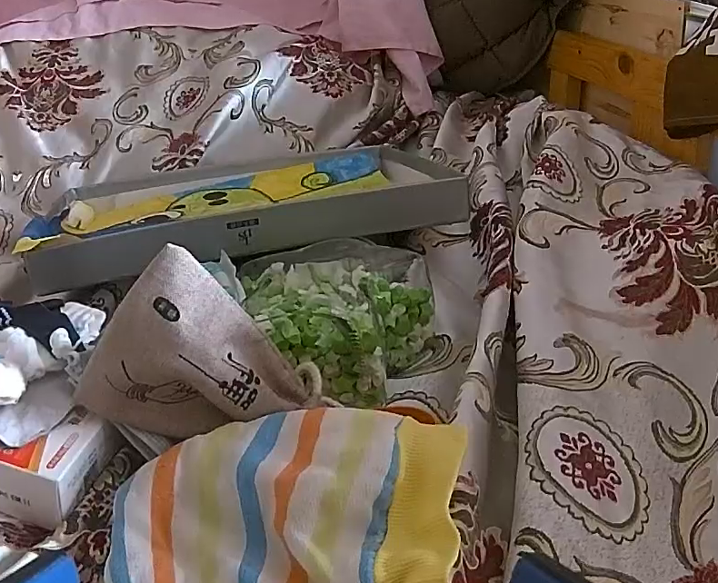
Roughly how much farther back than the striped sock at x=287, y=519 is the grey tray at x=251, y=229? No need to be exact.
I'd say 202 mm.
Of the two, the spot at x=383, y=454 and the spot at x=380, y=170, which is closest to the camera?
The spot at x=383, y=454 is closer.
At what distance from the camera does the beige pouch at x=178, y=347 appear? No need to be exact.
It's about 333 mm away.
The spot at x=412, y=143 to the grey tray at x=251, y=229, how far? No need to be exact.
Somewhere around 426 mm.
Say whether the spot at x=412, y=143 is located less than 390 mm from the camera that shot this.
No.
